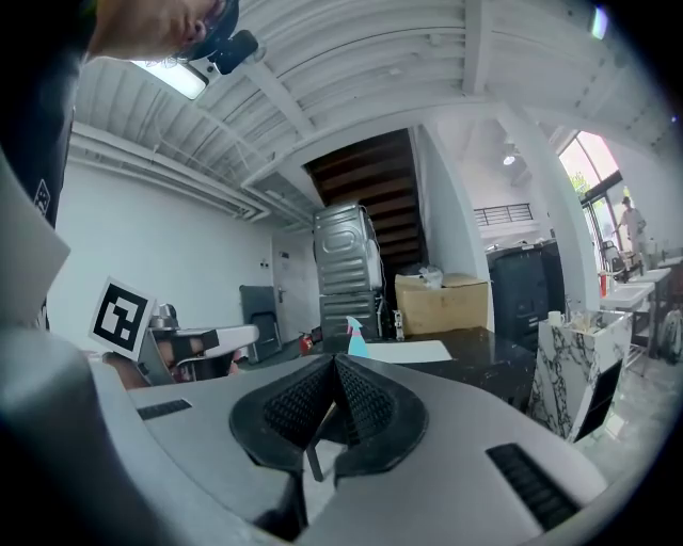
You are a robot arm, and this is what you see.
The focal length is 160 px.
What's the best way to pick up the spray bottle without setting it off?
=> Grip its body, avoiding the trigger.
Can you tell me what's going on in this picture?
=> A fisheye view past a gripper's dark textured jaws shows a white-walled industrial-style room with a table, a cardboard box, stairs and a person in the distance.
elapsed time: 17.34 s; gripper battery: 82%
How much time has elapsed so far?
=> 17.34 s
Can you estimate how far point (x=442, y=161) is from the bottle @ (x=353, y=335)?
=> ~5.0 feet
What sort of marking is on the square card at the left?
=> It has a black and white blocky square marker pattern.
